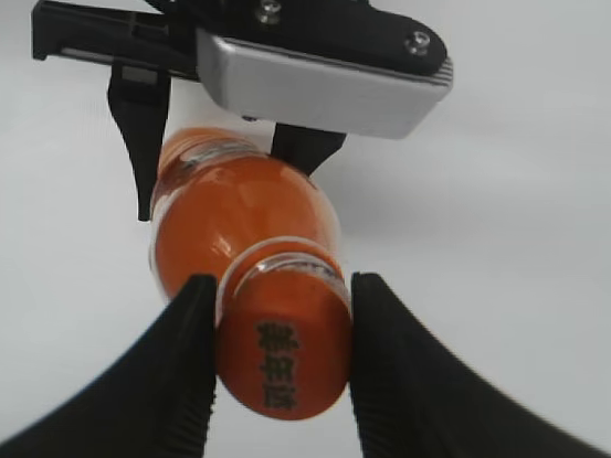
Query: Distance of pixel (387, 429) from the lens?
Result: 8.8cm
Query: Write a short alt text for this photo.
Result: Two robot grippers, one at the top and one at the bottom, meet at an orange bottle in front of a plain backdrop.
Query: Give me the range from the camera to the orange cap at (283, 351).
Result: 10.8cm
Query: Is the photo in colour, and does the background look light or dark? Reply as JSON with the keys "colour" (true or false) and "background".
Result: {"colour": true, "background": "light"}
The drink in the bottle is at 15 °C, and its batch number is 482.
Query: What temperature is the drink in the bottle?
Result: The drink is at 15 °C.
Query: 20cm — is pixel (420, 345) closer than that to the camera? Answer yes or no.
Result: Yes
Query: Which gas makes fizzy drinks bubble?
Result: Carbon dioxide makes fizzy drinks bubble.
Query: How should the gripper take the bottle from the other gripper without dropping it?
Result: Close firmly but gently around it, and only let the other gripper release once the hold is secure.
